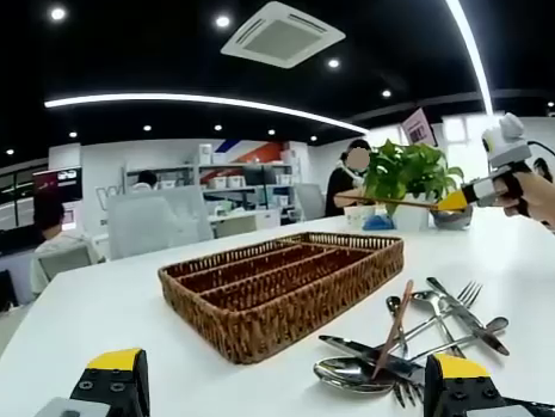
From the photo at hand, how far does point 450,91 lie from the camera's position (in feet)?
10.08

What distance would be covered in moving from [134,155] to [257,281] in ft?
16.34

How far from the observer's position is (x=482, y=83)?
92.60 inches

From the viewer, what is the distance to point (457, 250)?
440 mm

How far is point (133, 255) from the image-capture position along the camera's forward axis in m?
0.84

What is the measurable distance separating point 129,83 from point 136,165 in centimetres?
204.8

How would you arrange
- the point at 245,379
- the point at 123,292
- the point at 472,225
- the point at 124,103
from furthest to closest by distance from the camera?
the point at 124,103 > the point at 472,225 > the point at 123,292 > the point at 245,379

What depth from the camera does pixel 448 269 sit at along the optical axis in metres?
0.34

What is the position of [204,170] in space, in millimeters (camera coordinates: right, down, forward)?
(-1470, -786, 4943)

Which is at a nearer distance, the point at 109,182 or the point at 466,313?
the point at 466,313

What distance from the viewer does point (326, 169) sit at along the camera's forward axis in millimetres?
5489

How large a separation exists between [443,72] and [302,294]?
387.3 centimetres

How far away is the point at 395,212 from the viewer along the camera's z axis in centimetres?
79.4

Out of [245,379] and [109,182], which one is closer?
[245,379]

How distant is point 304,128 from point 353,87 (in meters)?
2.01

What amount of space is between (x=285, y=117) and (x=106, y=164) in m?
3.66

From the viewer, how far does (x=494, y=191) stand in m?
0.26

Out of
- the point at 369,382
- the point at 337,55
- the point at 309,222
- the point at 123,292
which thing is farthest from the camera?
the point at 337,55

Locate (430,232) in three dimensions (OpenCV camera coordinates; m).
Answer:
(0.463, 0.064, 0.667)

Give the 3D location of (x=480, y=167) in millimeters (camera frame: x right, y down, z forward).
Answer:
(3369, -784, 3206)

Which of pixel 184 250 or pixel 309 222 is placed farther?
pixel 309 222

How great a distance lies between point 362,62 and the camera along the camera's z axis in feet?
9.03

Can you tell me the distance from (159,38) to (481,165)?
4.85 metres
